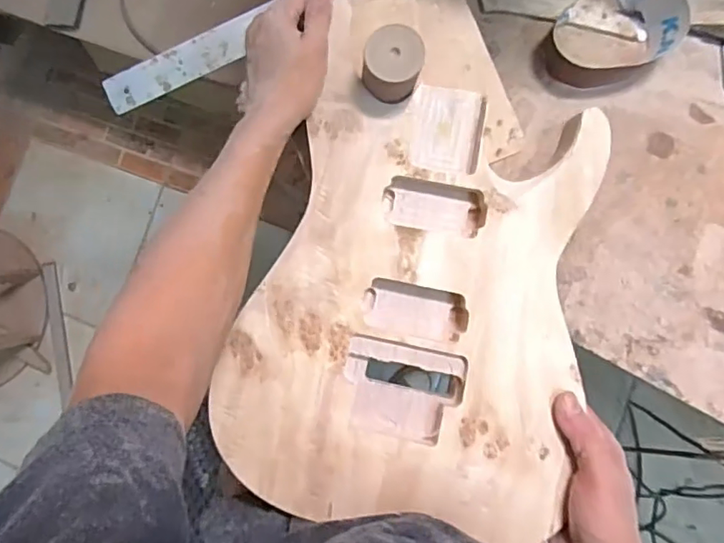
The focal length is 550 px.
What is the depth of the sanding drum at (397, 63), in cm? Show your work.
Edge pixels: (395, 23), (395, 104)
Actual size ~ 6.7 cm
Apparent size = 104 - 23 = 81 px
Distance from the camera = focal length * actual size / apparent size = 550 * 6.7 / 81 = 45.5 cm
